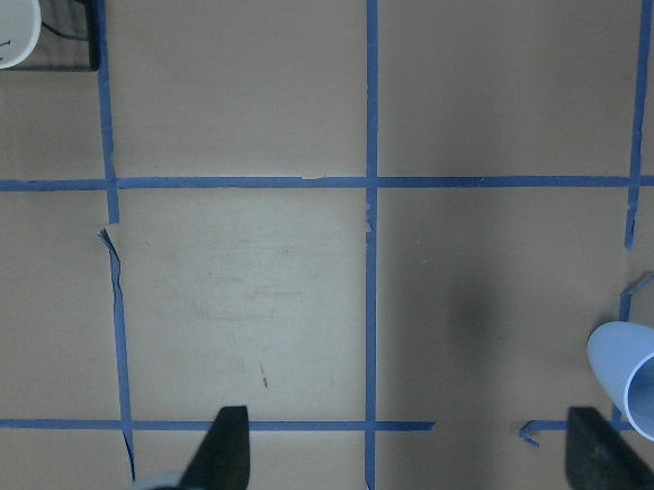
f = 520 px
Is the cup at (x=648, y=354) located at the right of the gripper, in this picture?
1. No
2. Yes
Answer: 2. Yes
Give the along-axis distance from the fingertip plane to the cup at (x=648, y=354).
1. 4.2 inches
2. 9.1 inches
Answer: 2. 9.1 inches
